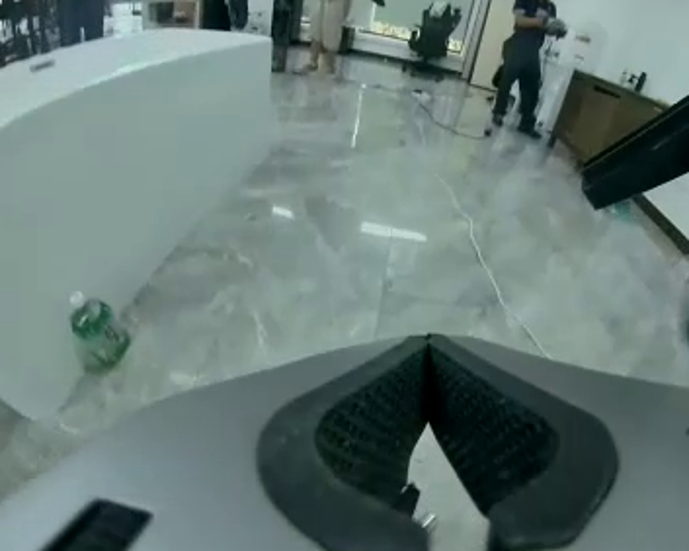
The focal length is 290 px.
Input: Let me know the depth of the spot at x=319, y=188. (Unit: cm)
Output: About 135.5 cm from the camera.
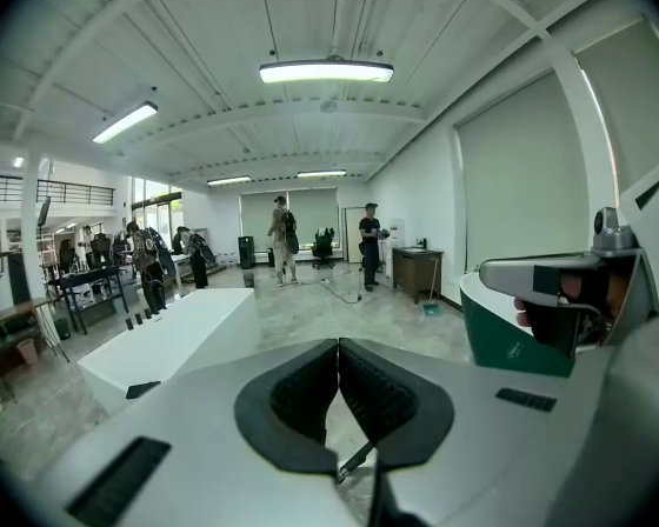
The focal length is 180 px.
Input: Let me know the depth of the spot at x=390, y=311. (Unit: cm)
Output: About 243.6 cm from the camera.
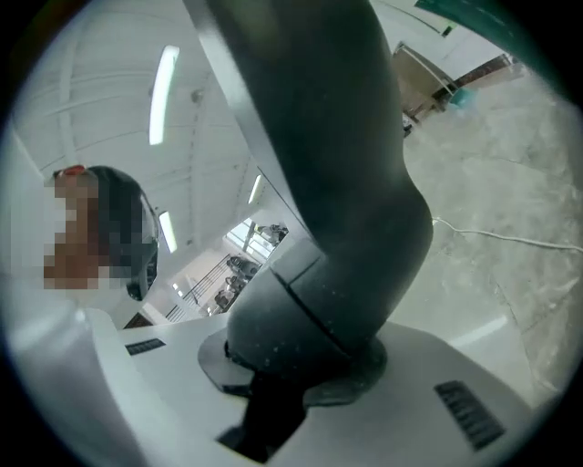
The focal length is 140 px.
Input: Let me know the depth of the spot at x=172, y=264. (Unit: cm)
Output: About 320.4 cm from the camera.
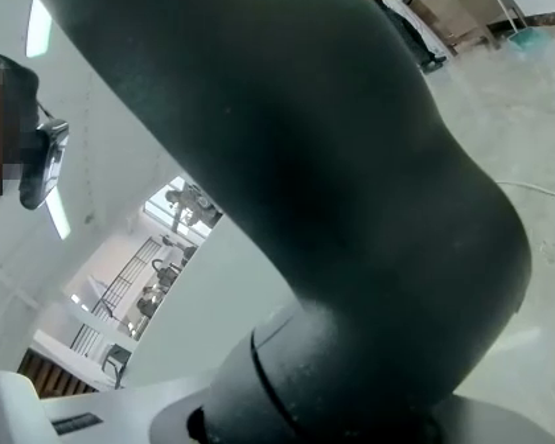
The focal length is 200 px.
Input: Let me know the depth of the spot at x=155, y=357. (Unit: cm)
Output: About 61.7 cm from the camera.
